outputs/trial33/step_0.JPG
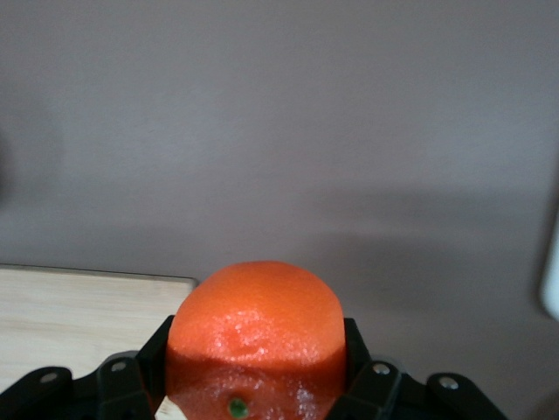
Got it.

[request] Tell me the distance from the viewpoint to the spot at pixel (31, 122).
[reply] 34.4 centimetres
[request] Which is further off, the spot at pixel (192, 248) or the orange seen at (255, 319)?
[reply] the spot at pixel (192, 248)
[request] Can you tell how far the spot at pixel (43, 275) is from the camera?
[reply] 35.2 centimetres
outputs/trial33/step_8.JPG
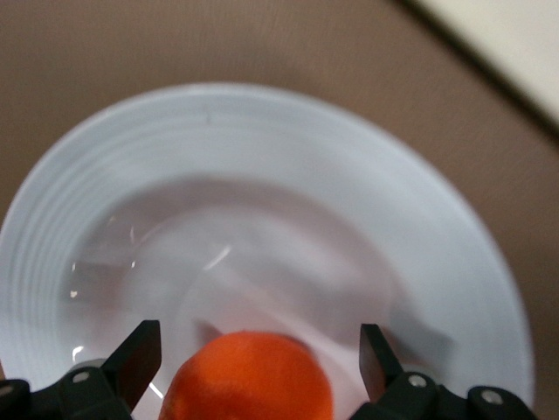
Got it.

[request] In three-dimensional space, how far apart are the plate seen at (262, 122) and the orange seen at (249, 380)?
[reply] 9.2 centimetres
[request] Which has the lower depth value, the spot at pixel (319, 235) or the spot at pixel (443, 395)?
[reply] the spot at pixel (443, 395)
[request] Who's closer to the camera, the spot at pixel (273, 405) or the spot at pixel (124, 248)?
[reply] the spot at pixel (273, 405)
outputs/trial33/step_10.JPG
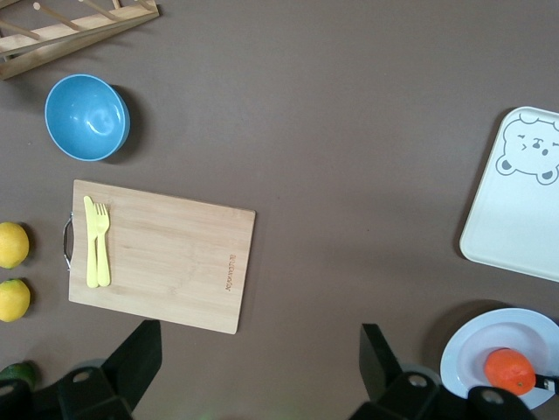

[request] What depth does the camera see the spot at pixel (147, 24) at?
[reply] 55.7 centimetres
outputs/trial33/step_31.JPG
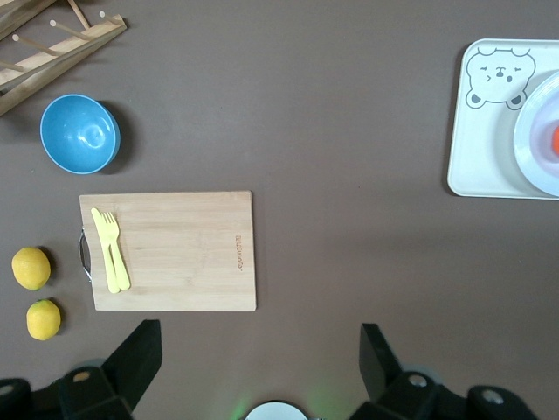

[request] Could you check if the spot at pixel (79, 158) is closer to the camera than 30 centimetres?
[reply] no
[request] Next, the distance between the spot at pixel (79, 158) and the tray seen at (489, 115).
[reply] 73.8 centimetres
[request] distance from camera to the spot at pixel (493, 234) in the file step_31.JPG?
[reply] 63.1 centimetres
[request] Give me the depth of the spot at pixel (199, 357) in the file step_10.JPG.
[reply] 66.3 centimetres
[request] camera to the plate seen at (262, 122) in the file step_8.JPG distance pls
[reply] 11.5 centimetres
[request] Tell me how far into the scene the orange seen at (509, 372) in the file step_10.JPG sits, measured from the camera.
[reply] 57.2 centimetres
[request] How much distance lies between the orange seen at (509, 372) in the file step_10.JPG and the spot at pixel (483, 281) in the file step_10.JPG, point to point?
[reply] 15.4 centimetres
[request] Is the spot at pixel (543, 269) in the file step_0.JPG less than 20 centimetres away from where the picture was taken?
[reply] no
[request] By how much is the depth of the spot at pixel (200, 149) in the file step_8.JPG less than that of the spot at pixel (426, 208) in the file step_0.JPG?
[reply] 21.6 centimetres
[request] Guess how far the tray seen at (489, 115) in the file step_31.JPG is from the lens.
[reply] 58.9 centimetres
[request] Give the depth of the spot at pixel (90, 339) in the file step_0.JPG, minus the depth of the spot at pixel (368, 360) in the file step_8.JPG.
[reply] 22.4 centimetres
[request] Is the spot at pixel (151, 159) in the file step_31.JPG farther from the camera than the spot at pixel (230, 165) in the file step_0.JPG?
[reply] yes
